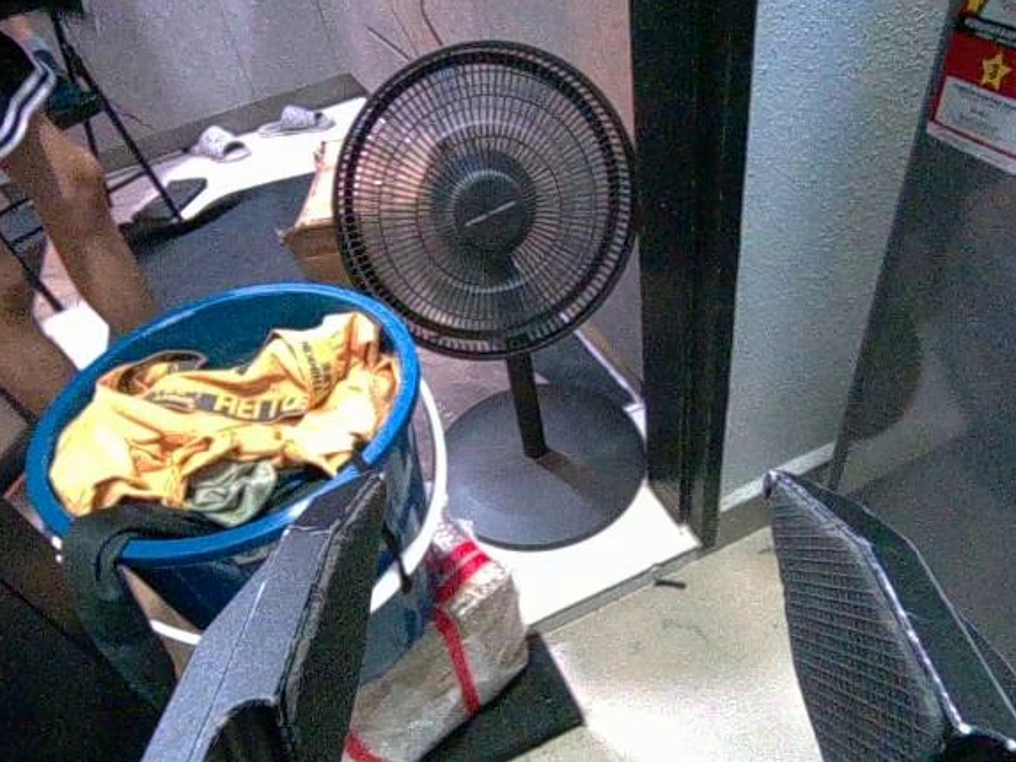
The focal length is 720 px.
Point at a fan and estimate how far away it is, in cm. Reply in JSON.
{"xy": [484, 201], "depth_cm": 75.4}
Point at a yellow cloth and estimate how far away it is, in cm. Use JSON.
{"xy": [165, 417], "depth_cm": 57.0}
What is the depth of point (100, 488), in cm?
50.2
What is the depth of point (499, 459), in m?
1.078
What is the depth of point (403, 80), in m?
0.709
